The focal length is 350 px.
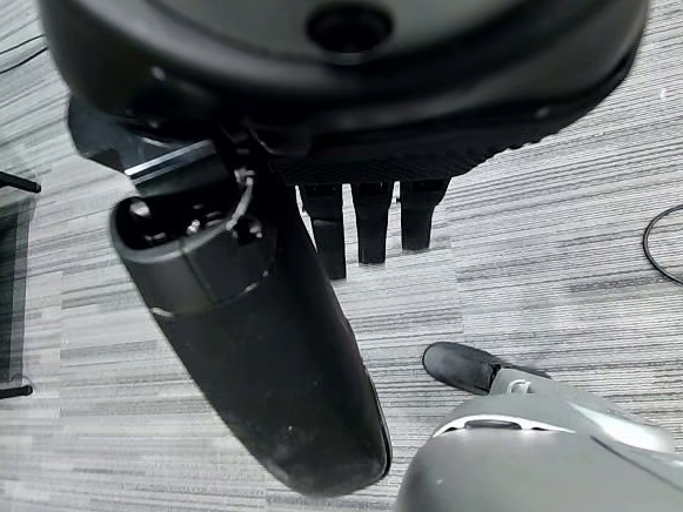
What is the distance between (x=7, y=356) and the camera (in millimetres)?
978

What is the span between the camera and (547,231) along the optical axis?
60.1cm

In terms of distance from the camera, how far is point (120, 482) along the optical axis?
77.9 cm

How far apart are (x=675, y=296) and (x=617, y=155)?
23.3cm

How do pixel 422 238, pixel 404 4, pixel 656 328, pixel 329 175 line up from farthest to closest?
1. pixel 656 328
2. pixel 422 238
3. pixel 329 175
4. pixel 404 4

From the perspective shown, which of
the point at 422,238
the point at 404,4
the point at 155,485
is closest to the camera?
the point at 404,4

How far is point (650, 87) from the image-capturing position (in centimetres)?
59.5

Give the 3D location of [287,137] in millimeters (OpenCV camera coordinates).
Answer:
(-9, -19, 57)

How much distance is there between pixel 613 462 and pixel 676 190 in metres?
0.64

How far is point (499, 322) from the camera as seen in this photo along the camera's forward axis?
598mm

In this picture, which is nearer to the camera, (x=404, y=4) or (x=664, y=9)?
(x=404, y=4)

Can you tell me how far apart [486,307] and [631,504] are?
54.1cm

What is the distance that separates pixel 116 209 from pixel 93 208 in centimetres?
112.0

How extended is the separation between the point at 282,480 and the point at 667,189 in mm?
719

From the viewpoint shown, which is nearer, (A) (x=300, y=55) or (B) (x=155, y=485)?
(A) (x=300, y=55)

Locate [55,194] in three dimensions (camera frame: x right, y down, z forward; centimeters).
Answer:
(-84.3, -18.2, 103.8)

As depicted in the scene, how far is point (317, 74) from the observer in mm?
46

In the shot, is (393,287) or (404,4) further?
(393,287)

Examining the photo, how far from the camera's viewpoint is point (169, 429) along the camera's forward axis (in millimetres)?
761

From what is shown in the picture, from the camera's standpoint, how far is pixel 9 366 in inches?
38.08

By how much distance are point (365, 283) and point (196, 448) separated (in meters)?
0.50

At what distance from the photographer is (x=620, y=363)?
1.796 ft

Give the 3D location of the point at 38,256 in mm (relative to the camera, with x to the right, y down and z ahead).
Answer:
(-882, 2, 1015)
